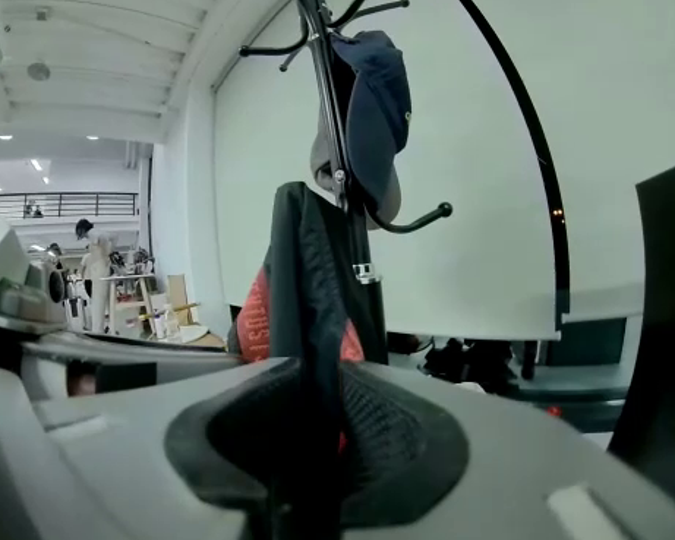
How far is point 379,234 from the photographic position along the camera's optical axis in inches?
26.39

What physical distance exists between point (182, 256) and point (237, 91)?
52.30 inches

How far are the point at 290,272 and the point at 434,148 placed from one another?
0.584 metres

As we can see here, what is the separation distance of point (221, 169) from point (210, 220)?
1.273 feet

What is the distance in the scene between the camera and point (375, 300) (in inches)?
10.61

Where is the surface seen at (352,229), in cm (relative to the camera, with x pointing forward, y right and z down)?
(26.3, 1.8, -4.9)

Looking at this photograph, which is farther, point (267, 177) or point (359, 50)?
point (267, 177)

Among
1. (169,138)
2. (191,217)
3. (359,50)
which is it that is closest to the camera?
(359,50)

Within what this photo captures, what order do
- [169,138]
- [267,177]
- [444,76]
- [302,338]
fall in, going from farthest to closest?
[169,138] > [267,177] > [444,76] > [302,338]

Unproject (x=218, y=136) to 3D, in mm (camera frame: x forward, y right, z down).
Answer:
(1362, -895, -1008)

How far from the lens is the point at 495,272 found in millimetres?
481

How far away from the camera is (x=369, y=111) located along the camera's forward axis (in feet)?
0.624

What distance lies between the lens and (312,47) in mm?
246

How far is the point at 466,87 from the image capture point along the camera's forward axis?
429 mm

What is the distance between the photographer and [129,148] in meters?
3.792

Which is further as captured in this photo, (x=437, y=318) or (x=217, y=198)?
(x=217, y=198)

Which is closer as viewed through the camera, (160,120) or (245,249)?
(245,249)

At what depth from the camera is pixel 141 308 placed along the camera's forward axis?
217.3cm

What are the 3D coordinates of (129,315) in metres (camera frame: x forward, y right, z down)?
(2.060, -2.535, 0.625)

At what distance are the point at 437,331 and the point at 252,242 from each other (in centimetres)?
99.7

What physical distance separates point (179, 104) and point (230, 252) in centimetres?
168.8

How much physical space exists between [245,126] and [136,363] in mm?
1467

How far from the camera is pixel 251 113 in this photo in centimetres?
106.3
